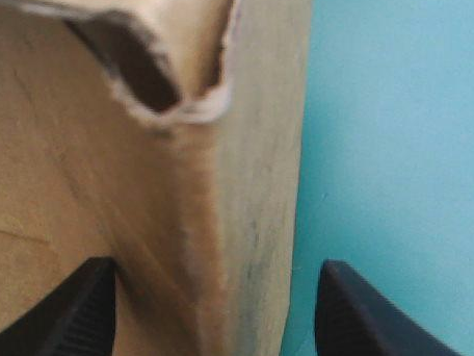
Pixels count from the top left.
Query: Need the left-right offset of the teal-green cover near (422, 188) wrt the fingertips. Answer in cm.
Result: Around 9.2 centimeters right.
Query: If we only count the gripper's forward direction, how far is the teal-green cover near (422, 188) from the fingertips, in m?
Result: Approx. 0.106 meters.
